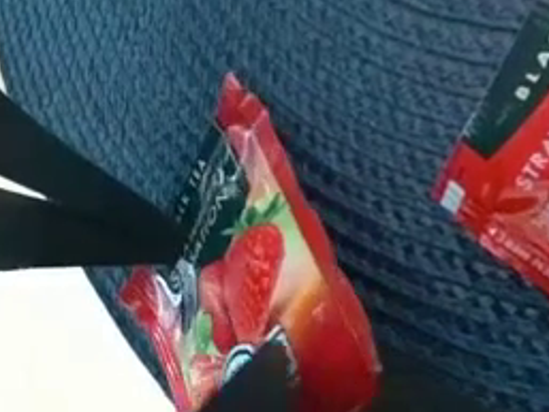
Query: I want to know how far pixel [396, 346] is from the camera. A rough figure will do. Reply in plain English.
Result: The camera sees pixel [396, 346] at a depth of 12 cm.
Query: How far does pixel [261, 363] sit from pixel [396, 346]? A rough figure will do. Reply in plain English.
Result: The segment joining pixel [396, 346] and pixel [261, 363] has a length of 4 cm.
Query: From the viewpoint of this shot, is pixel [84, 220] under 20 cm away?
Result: Yes
